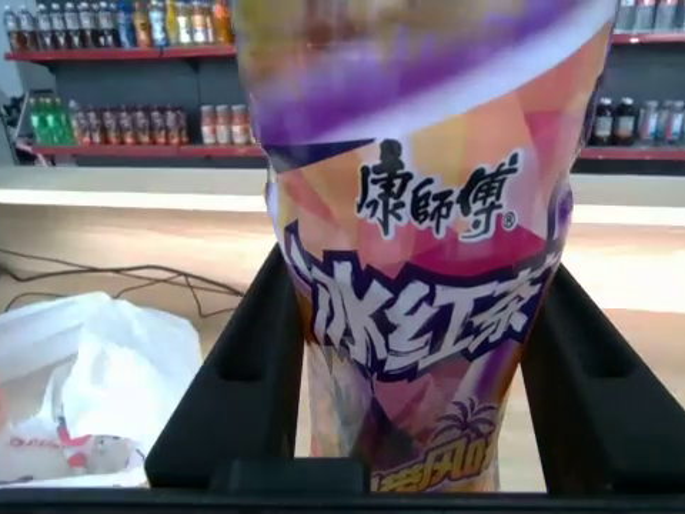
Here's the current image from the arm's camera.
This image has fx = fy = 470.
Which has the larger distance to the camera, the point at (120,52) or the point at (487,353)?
The point at (120,52)

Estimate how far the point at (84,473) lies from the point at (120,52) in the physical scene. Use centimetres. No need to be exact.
179 cm

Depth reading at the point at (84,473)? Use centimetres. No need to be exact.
39 cm

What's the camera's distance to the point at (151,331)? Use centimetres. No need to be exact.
44 cm

